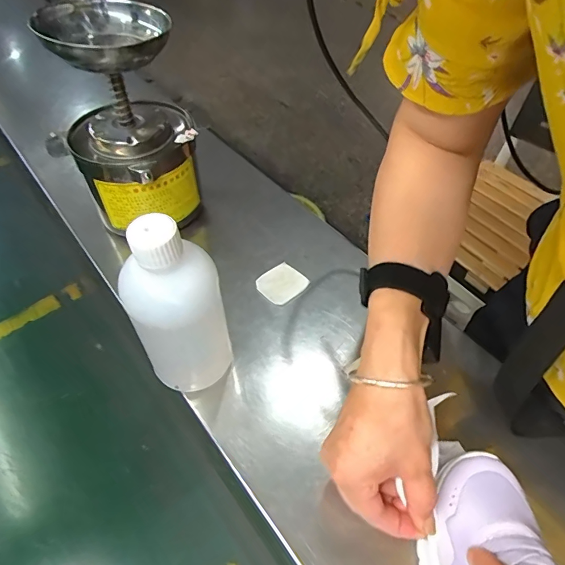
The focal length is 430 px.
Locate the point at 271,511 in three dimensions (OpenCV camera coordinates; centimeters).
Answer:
(-0.9, 17.9, 34.0)

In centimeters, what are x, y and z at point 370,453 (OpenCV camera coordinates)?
(5.7, 11.2, 28.3)

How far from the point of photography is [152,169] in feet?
1.516

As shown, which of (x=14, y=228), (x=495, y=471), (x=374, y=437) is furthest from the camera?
(x=14, y=228)

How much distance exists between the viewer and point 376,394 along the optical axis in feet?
0.945

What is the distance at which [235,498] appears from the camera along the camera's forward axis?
373mm

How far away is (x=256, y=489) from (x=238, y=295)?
0.668 ft

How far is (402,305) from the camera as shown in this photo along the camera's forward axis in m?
0.303

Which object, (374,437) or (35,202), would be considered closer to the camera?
(374,437)

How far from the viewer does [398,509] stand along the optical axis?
1.032 ft

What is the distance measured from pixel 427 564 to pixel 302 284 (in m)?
0.282

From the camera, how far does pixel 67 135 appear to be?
20.19 inches

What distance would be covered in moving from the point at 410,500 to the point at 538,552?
7.8cm

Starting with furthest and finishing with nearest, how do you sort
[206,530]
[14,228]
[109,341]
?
[14,228] → [109,341] → [206,530]

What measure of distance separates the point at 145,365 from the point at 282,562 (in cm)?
22.9

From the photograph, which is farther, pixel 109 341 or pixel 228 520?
pixel 109 341

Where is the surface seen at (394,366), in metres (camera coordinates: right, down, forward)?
(0.075, 0.056, 0.289)

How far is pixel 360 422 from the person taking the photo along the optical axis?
11.37 inches

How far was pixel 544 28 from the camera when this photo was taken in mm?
194

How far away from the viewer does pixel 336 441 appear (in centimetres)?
29.9

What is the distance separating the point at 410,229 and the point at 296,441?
20.4 cm

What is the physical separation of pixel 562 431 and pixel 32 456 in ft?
1.563

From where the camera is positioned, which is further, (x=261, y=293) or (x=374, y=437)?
(x=261, y=293)
